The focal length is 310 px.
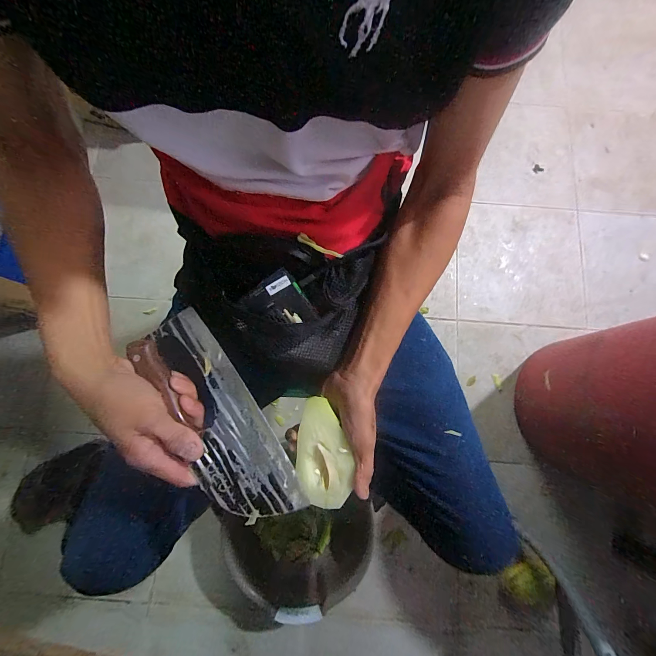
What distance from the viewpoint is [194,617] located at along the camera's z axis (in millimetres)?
807

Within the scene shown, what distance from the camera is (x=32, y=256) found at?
0.29m

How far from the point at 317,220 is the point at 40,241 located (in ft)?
0.87

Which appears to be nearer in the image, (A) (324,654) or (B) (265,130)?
(B) (265,130)

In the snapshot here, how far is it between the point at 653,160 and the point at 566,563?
1335 mm

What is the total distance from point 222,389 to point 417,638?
875mm

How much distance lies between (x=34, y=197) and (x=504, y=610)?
45.49 inches

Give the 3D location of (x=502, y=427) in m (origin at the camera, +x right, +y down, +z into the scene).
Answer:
(0.497, 0.284, 0.881)

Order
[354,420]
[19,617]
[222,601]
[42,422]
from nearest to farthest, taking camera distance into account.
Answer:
1. [354,420]
2. [222,601]
3. [19,617]
4. [42,422]

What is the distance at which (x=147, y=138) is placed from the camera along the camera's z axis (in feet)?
0.86

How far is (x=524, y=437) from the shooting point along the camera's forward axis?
0.86 m

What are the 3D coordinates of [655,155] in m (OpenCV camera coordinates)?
(1.161, -0.611, 1.100)

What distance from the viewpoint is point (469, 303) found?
0.94m

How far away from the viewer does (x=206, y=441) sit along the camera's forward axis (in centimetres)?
30.8

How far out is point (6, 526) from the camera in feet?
3.02

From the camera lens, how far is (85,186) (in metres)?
0.32

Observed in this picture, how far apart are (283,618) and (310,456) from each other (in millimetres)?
620

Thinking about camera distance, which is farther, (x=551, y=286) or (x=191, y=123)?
(x=551, y=286)

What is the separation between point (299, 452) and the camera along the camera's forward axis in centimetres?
34.2

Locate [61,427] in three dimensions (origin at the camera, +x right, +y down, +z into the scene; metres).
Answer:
(-0.898, 0.334, 1.044)

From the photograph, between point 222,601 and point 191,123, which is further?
point 222,601

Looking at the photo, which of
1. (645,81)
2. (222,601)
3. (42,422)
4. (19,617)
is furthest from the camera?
(645,81)
